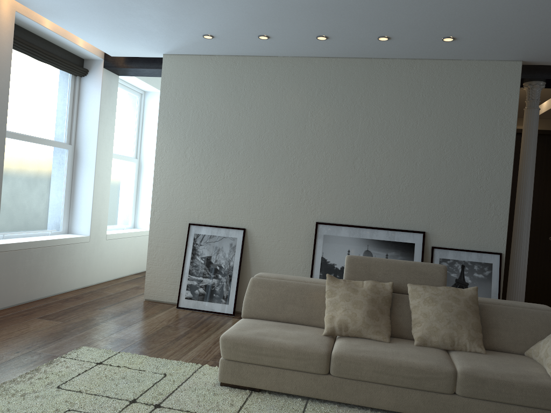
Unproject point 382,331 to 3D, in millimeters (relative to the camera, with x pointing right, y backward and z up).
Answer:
(767, -3427, -898)

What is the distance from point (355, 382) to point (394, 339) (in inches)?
21.9

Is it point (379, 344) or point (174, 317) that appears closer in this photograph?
point (379, 344)

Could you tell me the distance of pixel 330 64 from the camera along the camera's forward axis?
536 cm

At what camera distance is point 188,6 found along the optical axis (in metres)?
4.25

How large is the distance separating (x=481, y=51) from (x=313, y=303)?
3.08 m

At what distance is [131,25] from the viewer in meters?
4.85

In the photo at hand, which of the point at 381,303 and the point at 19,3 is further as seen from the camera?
the point at 19,3

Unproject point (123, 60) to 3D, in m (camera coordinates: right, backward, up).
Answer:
(-1.98, -6.20, 1.90)

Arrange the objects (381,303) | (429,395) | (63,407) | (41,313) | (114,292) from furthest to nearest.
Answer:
(114,292) > (41,313) > (381,303) > (429,395) > (63,407)

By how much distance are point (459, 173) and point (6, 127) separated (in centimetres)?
466

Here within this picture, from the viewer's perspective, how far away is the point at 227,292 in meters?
5.44

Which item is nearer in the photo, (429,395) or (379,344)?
(429,395)

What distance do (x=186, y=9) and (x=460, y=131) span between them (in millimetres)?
3032

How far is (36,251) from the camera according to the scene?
209 inches

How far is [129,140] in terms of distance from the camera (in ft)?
25.6

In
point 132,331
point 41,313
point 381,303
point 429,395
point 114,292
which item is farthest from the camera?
point 114,292

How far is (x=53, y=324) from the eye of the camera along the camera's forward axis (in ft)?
14.8

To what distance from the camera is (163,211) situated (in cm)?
577

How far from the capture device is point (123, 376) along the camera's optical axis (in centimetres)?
335

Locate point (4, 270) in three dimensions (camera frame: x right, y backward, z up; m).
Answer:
(-2.76, -4.87, -0.66)

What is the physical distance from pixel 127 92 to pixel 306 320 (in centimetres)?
542

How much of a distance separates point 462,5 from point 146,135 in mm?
5645
